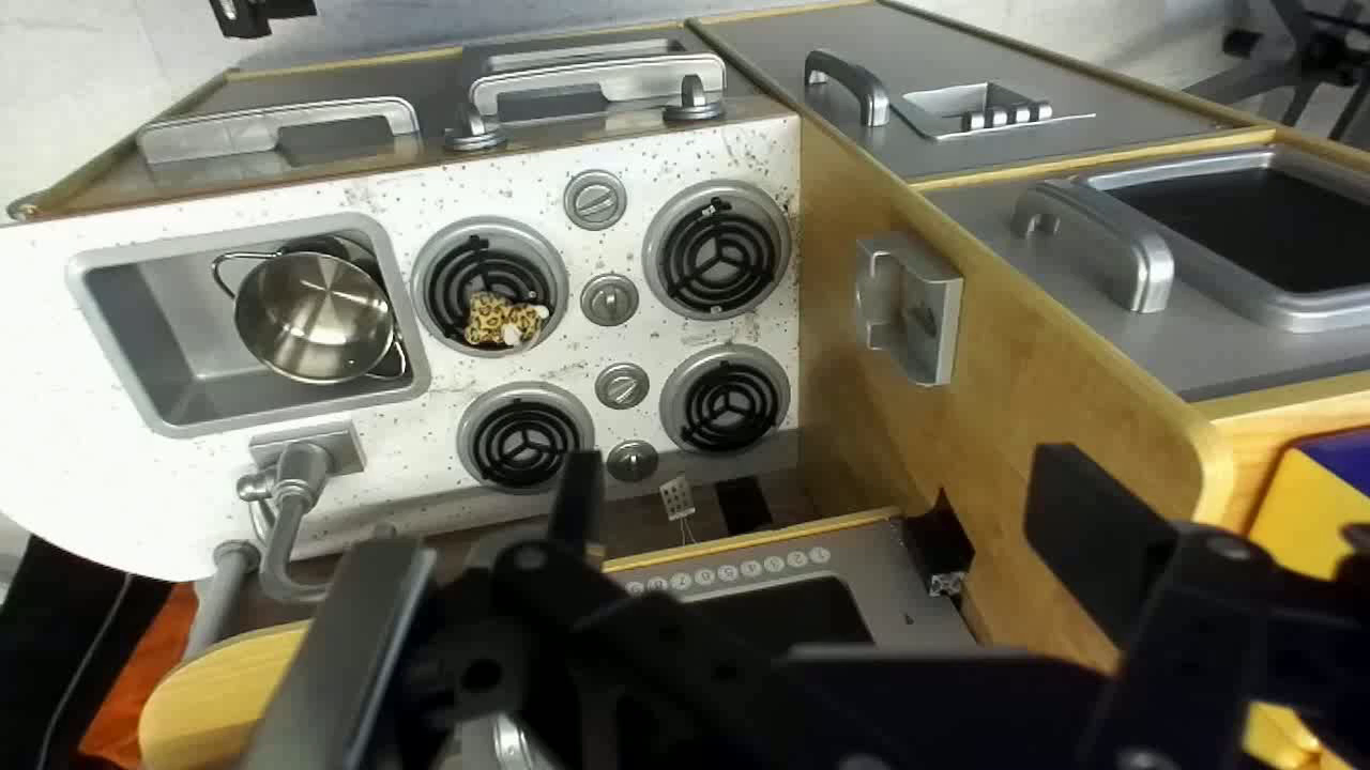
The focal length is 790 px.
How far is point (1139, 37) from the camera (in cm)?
122.0
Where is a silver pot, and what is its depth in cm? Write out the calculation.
Location: (311, 318)
Opposite edges: (235, 320), (390, 308)
Size in pixels = √((390 - 235)² + (320 - 308)²) = 155 px
Physical size ≈ 13.0 cm
Distance = focal length · physical size / size in pixels = 790 · 13.0 / 155 = 66.3 cm
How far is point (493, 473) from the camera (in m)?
0.781
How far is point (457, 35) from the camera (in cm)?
105.1
